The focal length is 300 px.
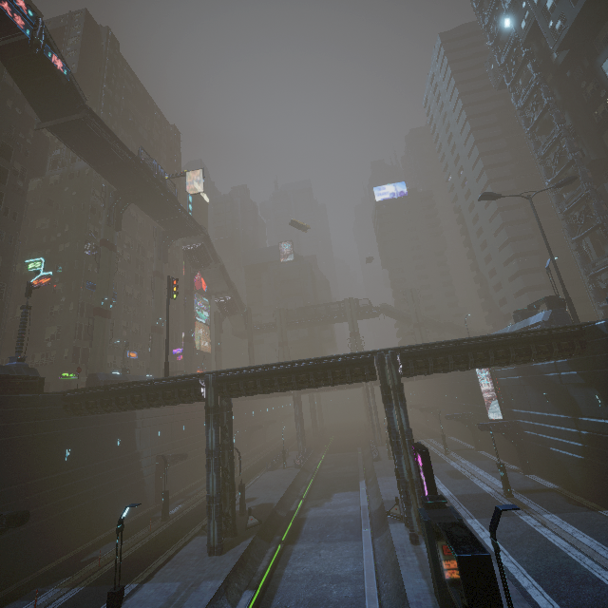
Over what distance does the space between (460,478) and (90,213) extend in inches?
2247

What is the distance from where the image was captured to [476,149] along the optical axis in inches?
2290

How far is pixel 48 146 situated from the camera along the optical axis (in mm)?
40781

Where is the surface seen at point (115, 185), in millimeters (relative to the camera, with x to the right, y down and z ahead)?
(-24405, -15307, 39344)

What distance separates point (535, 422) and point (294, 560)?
23.9m

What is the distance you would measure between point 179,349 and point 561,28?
70665mm

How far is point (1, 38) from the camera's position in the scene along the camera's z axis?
26.4 metres

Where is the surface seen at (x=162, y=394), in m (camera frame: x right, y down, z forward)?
(-11.02, 7.09, 23.75)

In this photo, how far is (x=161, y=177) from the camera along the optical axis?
4197 cm

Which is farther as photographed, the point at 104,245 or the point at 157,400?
the point at 104,245

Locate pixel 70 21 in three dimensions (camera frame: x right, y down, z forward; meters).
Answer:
(-39.17, -47.47, 51.06)

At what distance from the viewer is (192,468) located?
139 feet

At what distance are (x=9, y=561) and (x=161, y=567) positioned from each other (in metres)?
9.96

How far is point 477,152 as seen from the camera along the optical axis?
190 ft

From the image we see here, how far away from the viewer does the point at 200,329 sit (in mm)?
72375

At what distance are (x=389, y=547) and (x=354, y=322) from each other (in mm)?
50463

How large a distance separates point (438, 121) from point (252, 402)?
80750mm

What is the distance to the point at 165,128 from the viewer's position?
72.6m

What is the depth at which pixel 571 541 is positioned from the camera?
17.4 meters

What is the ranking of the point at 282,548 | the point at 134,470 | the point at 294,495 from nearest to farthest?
the point at 282,548
the point at 134,470
the point at 294,495

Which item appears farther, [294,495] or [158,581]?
[294,495]

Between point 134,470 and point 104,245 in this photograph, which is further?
point 104,245

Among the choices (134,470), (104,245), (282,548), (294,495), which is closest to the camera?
(282,548)
